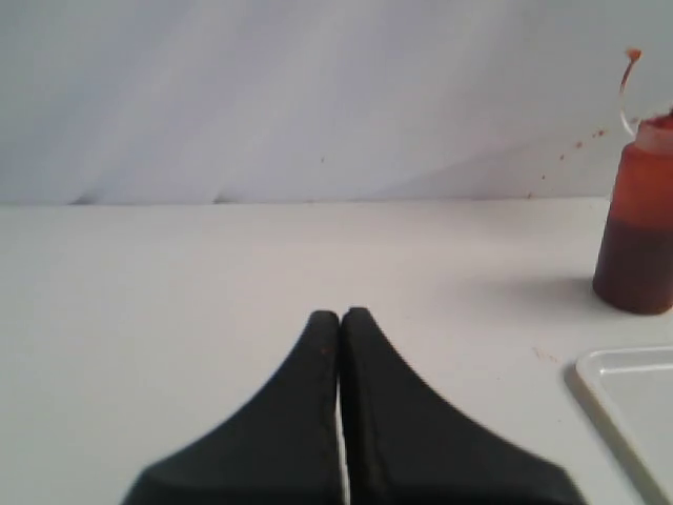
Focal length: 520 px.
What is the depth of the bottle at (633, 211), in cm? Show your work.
Physical span ≈ 15.2 cm
Opposite edges: (633, 141), (633, 312)
Apparent span = 312 − 141 = 171 px
Depth = focal length × physical span / apparent span = 520 × 15.2 / 171 = 46.2 cm
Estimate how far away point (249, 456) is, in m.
0.06
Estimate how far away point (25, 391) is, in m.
0.40
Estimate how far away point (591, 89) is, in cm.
63.9
